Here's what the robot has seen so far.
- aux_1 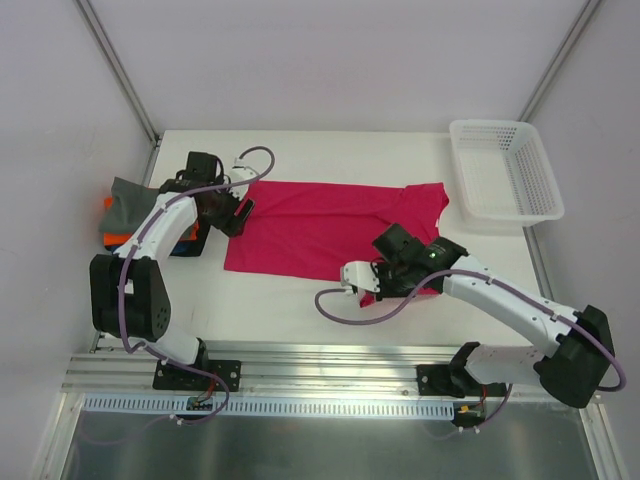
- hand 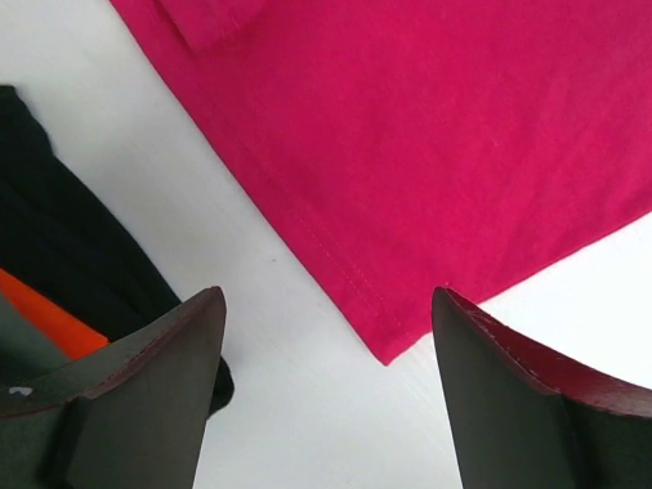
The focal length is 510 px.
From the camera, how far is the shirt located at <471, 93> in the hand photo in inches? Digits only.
8.6

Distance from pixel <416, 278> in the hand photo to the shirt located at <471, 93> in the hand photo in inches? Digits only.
3.6

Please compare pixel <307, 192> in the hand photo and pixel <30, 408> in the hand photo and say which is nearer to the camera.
pixel <30, 408> in the hand photo

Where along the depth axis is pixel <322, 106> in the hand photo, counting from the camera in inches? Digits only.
8.8

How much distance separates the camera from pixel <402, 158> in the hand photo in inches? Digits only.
9.1

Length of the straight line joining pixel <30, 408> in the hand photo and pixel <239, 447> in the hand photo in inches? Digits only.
9.9

